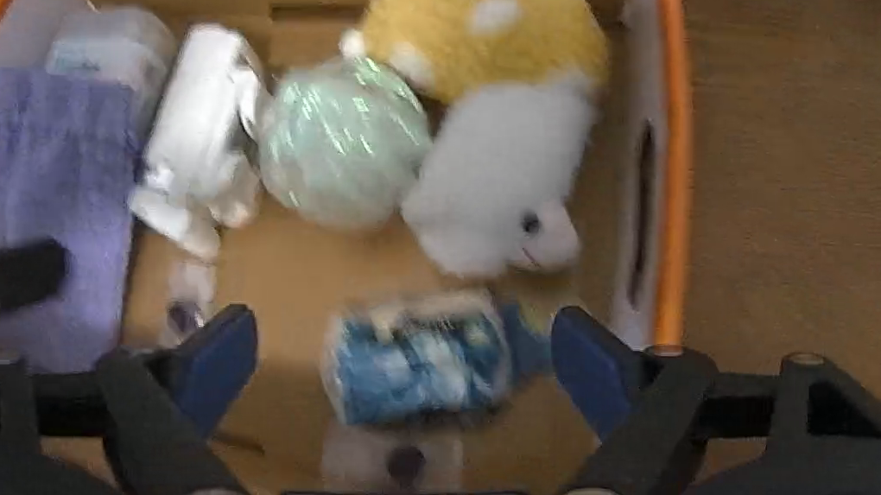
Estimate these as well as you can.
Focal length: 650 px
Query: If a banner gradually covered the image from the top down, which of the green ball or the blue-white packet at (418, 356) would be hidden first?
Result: the green ball
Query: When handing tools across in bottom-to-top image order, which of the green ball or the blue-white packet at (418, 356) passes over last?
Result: the green ball
